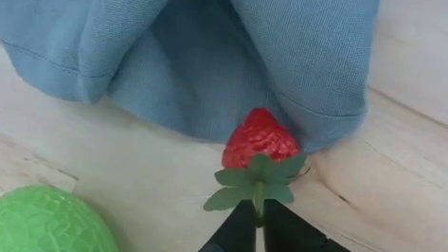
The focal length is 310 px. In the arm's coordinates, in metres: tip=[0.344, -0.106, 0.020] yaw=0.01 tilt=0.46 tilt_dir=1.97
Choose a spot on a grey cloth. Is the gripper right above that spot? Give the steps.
Grey cloth: at (209, 52)
Where the gripper would land: (265, 203)
Gap right in the picture ≈ -0.026 m
Gap up in the picture ≈ 0.071 m
Picture right, in the arm's axes = (cos(yaw), sin(yaw)) = (cos(0.01), sin(0.01)) = (1.000, 0.010)
Picture up, in the arm's axes = (-sin(yaw), cos(yaw)) = (-0.010, 1.000)
Move = gap right × picture right + gap up × picture up = -0.026 × (1.000, 0.010) + 0.071 × (-0.010, 1.000) = (-0.027, 0.071) m
Goal = tip + move = (0.344, -0.106) + (-0.027, 0.071) = (0.317, -0.035) m
Length of the move = √((-0.027)² + 0.071²) = 0.076 m
Lined up (within 0.02 m)? 0.076 ≥ 0.02, so no
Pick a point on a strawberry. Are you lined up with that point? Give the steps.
Strawberry: at (256, 141)
Where the gripper would land: (265, 203)
Gap right in the picture ≈ -0.002 m
Gap up in the picture ≈ 0.025 m
Picture right, in the arm's axes = (cos(yaw), sin(yaw)) = (cos(0.01), sin(0.01)) = (1.000, 0.010)
Picture up, in the arm's axes = (-sin(yaw), cos(yaw)) = (-0.010, 1.000)
Move = gap right × picture right + gap up × picture up = -0.002 × (1.000, 0.010) + 0.025 × (-0.010, 1.000) = (-0.002, 0.025) m
Goal = tip + move = (0.344, -0.106) + (-0.002, 0.025) = (0.342, -0.081) m
Length of the move = √((-0.002)² + 0.025²) = 0.025 m
Lined up (within 0.02 m)? 0.025 ≥ 0.02, so no
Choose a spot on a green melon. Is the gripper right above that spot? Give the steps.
Green melon: at (45, 242)
Where the gripper would land: (265, 203)
Gap right in the picture ≈ -0.079 m
Gap up in the picture ≈ -0.012 m
Picture right, in the arm's axes = (cos(yaw), sin(yaw)) = (cos(0.01), sin(0.01)) = (1.000, 0.010)
Picture up, in the arm's axes = (-sin(yaw), cos(yaw)) = (-0.010, 1.000)
Move = gap right × picture right + gap up × picture up = -0.079 × (1.000, 0.010) + (-0.012) × (-0.010, 1.000) = (-0.079, -0.013) m
Goal = tip + move = (0.344, -0.106) + (-0.079, -0.013) = (0.265, -0.119) m
Length of the move = √((-0.079)² + (-0.013)²) = 0.080 m
Lined up (within 0.02 m)? 0.080 ≥ 0.02, so no
